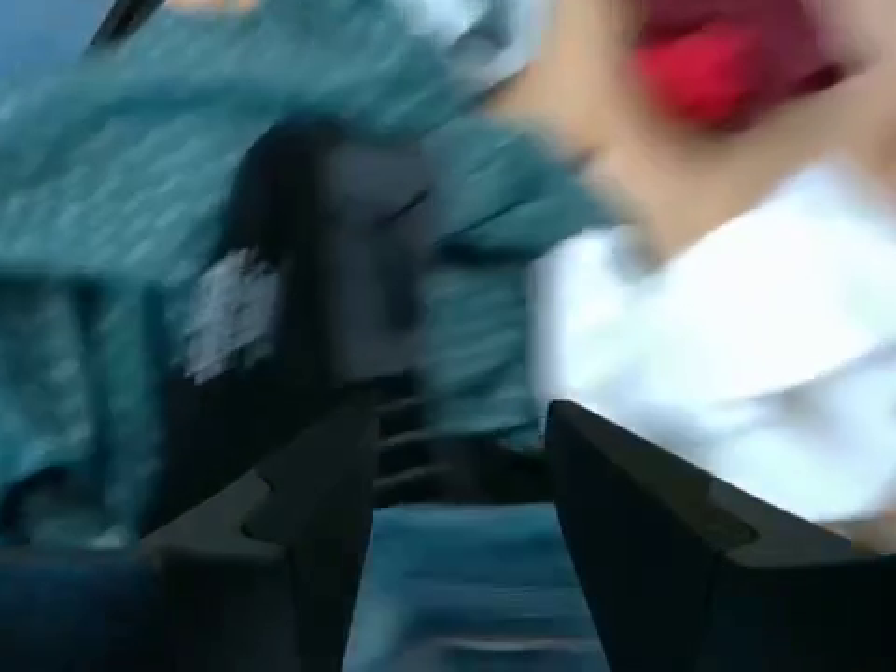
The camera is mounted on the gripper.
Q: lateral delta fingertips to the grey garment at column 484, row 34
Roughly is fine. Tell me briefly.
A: Maybe 20 mm right.
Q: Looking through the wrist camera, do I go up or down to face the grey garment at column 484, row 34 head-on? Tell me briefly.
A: Camera frame says up.
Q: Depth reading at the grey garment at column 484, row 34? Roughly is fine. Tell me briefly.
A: It's roughly 224 mm from the lens.
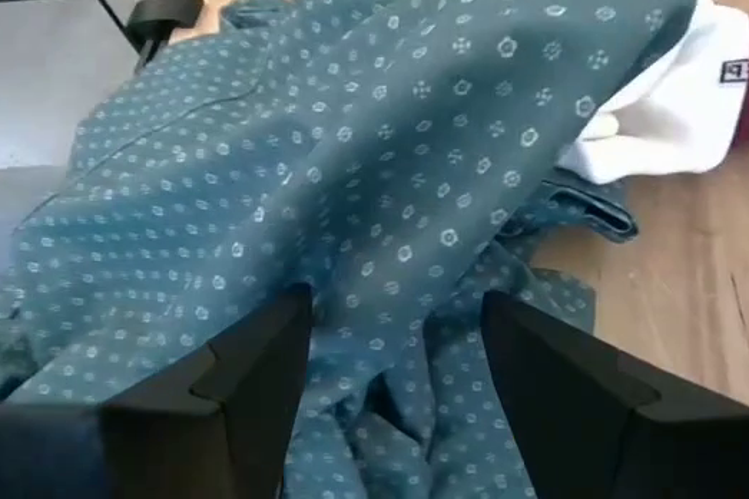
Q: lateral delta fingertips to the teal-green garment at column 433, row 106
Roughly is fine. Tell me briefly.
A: Maybe 9 mm right.
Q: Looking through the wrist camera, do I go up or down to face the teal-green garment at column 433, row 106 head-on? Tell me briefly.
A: Camera frame says up.
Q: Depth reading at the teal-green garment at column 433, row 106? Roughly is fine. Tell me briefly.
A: It's roughly 110 mm from the lens.
